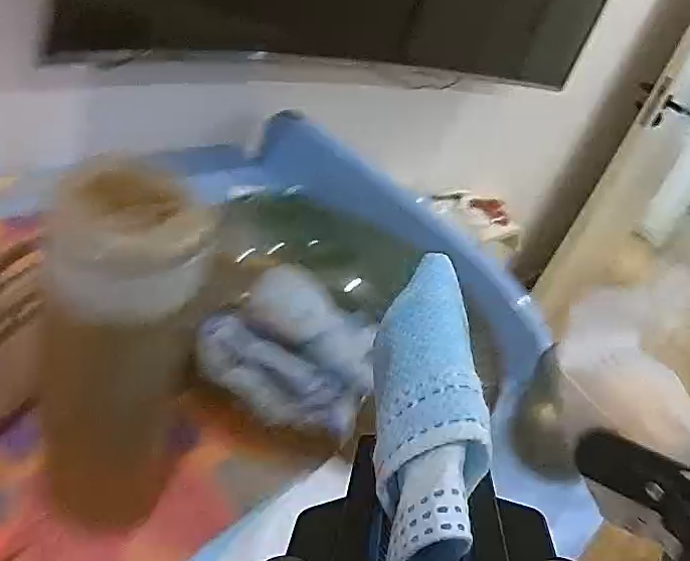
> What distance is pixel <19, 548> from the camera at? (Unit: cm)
27.4
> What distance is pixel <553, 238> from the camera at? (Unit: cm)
207.3
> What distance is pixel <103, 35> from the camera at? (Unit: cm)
41.2
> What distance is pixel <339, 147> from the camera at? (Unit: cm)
67.2
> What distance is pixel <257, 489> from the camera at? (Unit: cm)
36.2
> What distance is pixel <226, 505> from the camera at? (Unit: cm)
34.7
